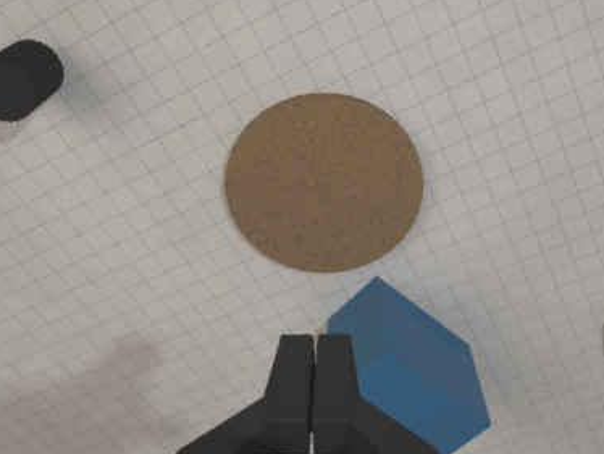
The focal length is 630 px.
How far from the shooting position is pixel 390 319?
0.29 meters

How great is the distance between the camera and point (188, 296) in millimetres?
320

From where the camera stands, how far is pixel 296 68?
0.847ft

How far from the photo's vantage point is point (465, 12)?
243 millimetres

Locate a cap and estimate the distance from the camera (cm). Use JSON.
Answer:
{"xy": [15, 79], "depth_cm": 23.5}

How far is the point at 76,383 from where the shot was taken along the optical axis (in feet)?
1.16

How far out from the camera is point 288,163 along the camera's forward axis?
276 mm

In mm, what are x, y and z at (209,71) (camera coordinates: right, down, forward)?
(-38, -63, 261)

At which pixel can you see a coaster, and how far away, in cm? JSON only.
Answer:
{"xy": [323, 183], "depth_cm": 28.0}

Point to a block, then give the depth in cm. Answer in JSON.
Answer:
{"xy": [412, 367], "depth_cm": 26.8}

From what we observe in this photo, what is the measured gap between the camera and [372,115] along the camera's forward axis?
263mm

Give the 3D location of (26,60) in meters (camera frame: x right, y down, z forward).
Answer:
(-0.102, -0.062, 0.241)

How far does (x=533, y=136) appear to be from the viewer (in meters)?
0.27
